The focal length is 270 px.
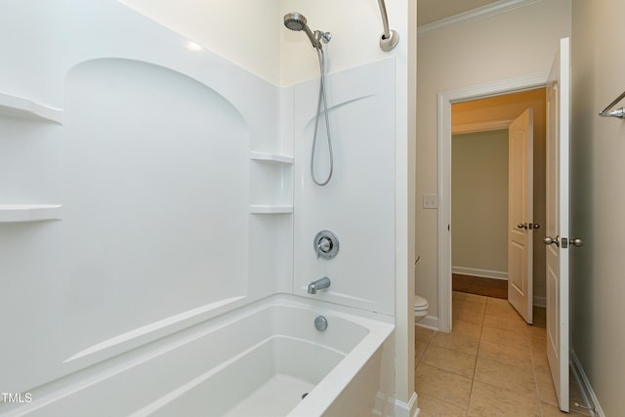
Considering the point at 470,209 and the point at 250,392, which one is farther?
the point at 470,209

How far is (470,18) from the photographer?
2.33 m

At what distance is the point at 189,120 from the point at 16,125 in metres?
0.57

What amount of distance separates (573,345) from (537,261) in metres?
1.37

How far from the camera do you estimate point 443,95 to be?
2449 millimetres

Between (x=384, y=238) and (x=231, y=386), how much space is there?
3.46 feet

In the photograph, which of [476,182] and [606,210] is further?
[476,182]

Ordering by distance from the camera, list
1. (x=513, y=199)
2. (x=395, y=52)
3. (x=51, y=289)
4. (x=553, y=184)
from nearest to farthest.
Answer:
(x=51, y=289) → (x=395, y=52) → (x=553, y=184) → (x=513, y=199)

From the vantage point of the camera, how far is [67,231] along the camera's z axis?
35.7 inches

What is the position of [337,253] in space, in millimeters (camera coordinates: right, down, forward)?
(142, 255, 1545)

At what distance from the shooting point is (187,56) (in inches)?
47.7

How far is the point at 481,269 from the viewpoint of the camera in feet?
14.0

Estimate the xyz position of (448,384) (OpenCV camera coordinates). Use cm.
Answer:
(86, 111, 172)

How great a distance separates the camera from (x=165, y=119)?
1.17m

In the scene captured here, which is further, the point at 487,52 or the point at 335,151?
the point at 487,52

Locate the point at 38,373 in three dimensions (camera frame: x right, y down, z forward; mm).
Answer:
(-841, 507, 834)

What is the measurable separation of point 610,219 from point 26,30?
2448 millimetres

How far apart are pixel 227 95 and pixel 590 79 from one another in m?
2.11

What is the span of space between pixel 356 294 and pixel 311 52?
1442 mm

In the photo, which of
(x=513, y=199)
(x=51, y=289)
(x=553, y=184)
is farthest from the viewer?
(x=513, y=199)

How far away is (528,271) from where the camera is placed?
2.62m

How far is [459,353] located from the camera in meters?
2.09

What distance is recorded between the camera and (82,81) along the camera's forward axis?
0.94 meters
